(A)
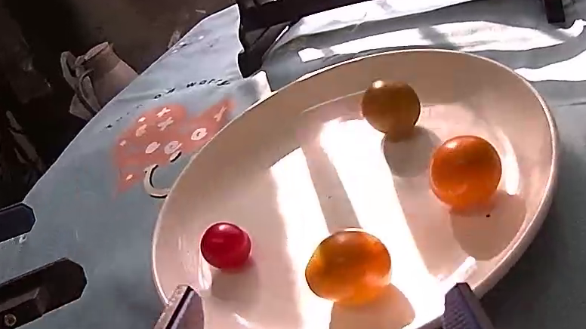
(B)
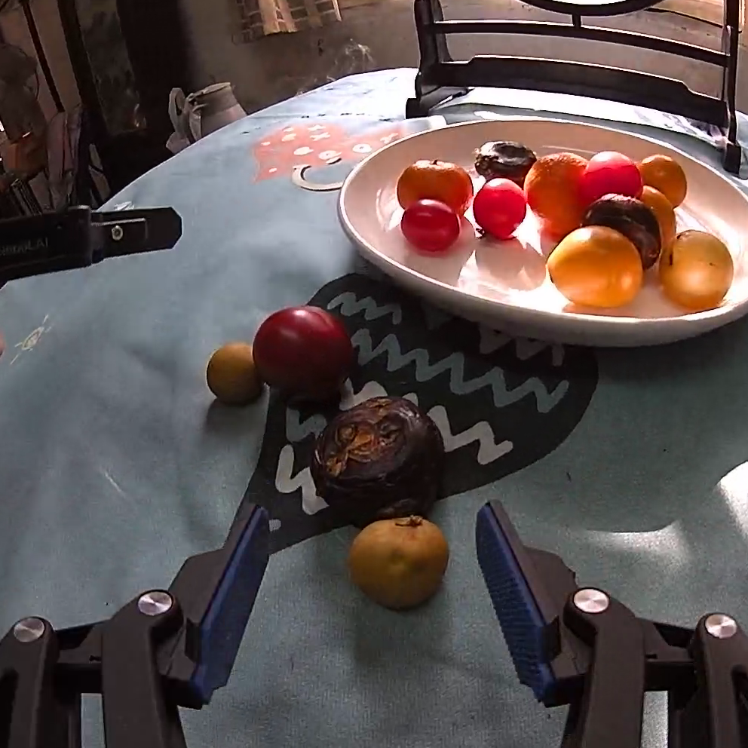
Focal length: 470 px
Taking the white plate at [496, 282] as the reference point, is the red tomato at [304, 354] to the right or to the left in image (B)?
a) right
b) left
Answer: b
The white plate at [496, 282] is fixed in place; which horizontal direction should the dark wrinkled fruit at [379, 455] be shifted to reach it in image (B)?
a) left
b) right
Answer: b
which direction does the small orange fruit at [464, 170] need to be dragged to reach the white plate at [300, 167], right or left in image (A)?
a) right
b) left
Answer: b
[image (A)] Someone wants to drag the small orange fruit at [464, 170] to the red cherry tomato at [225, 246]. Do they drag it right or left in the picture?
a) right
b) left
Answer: b
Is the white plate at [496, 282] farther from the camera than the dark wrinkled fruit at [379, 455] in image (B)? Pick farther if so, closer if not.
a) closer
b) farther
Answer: b
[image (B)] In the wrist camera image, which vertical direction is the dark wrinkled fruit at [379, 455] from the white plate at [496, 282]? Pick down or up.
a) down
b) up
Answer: a
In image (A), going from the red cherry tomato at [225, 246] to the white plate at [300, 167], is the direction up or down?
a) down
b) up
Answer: b
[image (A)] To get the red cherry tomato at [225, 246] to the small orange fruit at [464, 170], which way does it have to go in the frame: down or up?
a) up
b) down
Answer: a
